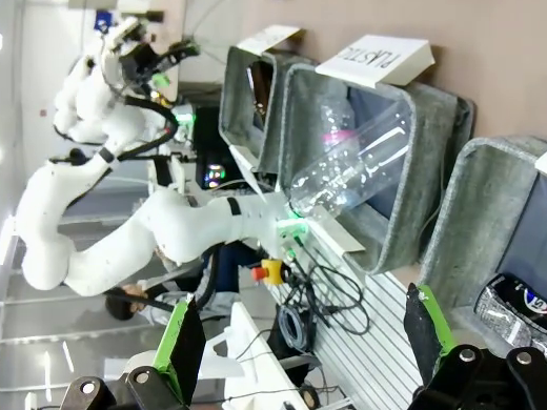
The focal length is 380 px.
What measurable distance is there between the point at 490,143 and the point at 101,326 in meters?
3.367

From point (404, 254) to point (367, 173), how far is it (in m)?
0.109

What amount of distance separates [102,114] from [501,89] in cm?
74.9

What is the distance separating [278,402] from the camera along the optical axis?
3.064 ft

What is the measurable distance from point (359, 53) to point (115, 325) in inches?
127.20

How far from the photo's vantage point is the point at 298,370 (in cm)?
132.7

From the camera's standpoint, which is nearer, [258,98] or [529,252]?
[529,252]

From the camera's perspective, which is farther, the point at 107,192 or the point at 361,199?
the point at 107,192

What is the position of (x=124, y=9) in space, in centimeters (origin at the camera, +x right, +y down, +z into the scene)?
(-172.9, -223.8, 377.5)

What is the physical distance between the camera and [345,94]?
0.550 metres

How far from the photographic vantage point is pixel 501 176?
0.321 metres

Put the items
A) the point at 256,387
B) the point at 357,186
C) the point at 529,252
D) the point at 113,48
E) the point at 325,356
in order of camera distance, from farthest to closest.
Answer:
the point at 256,387
the point at 325,356
the point at 113,48
the point at 357,186
the point at 529,252

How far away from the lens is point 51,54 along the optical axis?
368.5cm

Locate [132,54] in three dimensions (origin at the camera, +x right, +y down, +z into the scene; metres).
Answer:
(-0.290, -0.307, 0.702)

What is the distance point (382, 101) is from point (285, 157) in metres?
0.191

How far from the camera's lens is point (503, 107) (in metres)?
0.341

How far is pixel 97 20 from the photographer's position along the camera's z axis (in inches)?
146.37

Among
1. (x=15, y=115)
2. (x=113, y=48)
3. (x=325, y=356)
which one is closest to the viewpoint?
(x=113, y=48)

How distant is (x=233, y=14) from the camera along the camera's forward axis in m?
1.855

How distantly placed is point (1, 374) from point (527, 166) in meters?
3.318

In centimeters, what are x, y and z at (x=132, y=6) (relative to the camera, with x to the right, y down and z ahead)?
(-164.6, -227.5, 378.6)

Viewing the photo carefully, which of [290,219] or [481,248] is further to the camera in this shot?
[290,219]

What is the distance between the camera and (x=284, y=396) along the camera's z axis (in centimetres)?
90.8
